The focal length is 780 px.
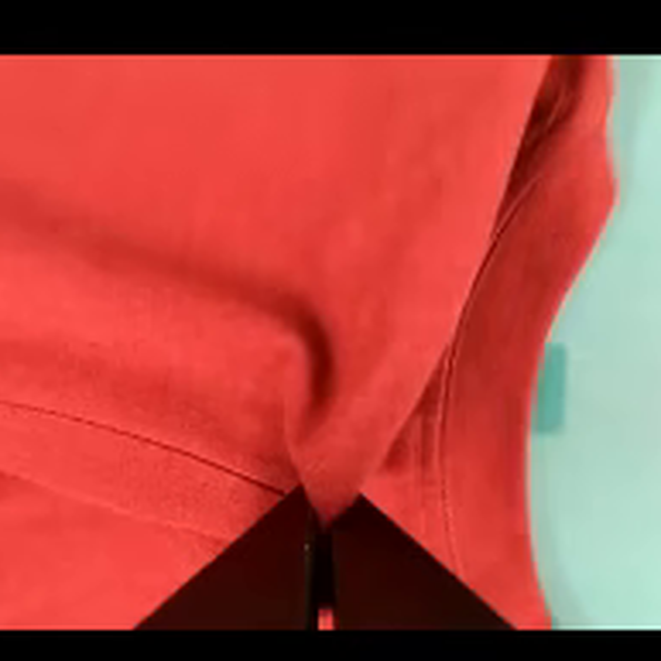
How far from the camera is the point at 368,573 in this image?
11.8 centimetres

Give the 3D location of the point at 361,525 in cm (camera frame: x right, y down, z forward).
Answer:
(0.5, 3.5, 13.8)

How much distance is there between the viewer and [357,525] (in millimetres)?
138

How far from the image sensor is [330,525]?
145 millimetres

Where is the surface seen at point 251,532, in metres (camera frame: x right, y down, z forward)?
(-0.014, 0.035, 0.134)

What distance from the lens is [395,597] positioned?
0.110 metres

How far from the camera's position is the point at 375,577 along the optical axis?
11.7 centimetres

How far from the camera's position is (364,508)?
146 millimetres

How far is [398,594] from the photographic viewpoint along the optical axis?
0.362ft

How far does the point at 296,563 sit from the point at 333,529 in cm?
1.9

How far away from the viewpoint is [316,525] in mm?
145

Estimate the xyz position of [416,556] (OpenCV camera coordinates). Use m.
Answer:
(0.014, 0.036, 0.125)

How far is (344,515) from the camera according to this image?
144mm
